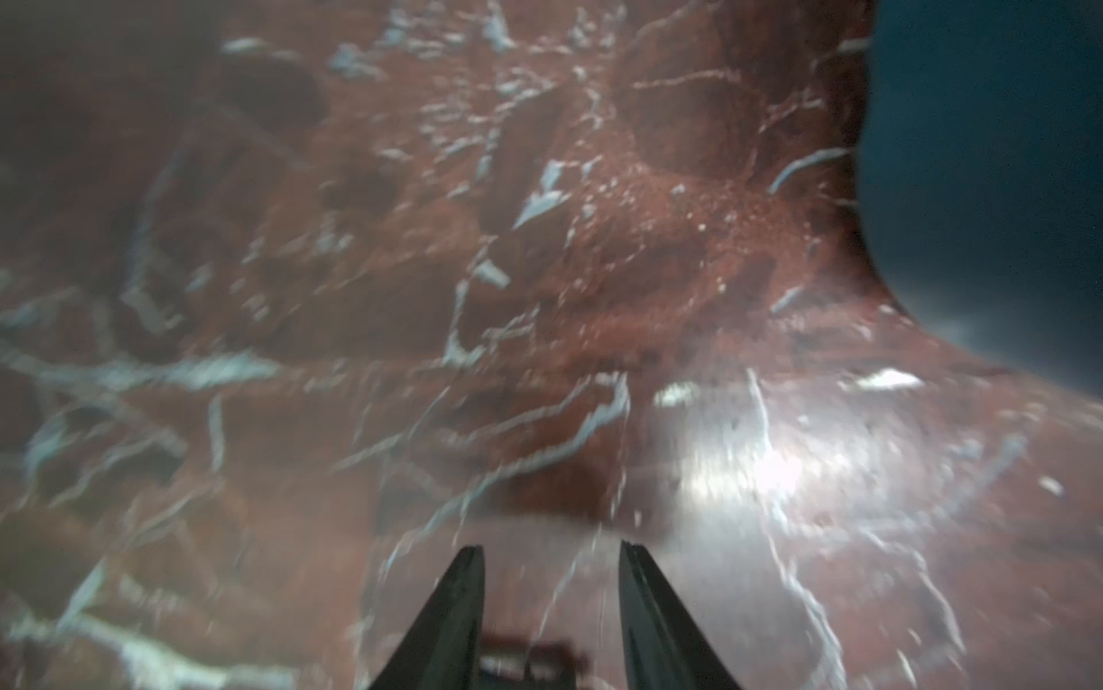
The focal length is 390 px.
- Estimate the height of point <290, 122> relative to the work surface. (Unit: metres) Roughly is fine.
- approx. 0.00 m
